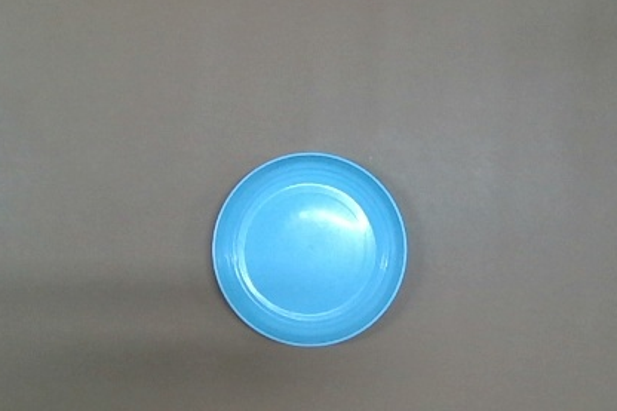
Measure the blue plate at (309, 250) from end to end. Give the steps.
True span ≈ 19.8 cm
Opposite edges: (212, 250), (407, 250)
Span in the image = 407 - 212 = 195 px
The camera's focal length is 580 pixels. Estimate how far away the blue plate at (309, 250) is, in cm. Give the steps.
Depth = focal length · true span / span in the image = 580 · 19.8 / 195 = 58.9 cm
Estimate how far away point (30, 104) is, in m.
0.605
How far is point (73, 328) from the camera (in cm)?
60.3
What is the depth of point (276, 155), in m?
0.607
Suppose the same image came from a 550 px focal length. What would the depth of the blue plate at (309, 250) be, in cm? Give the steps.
Depth = focal length · true span / span in the image = 550 · 19.8 / 195 = 55.8 cm
